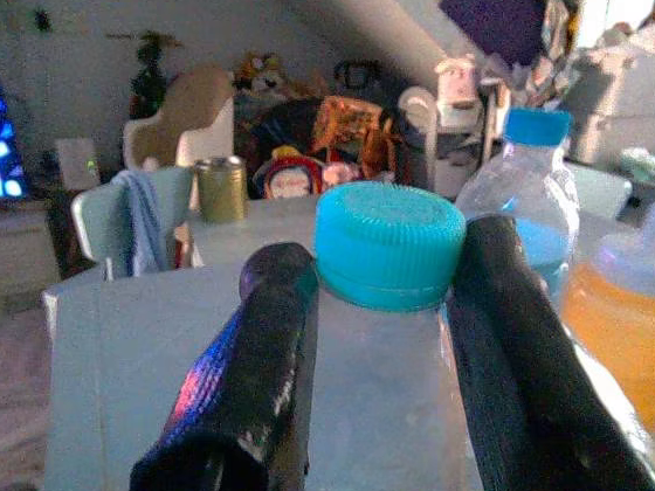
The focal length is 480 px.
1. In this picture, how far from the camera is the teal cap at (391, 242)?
0.088 m
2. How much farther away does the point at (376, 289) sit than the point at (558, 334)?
0.026 m
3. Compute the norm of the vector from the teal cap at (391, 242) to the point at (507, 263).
0.021 m
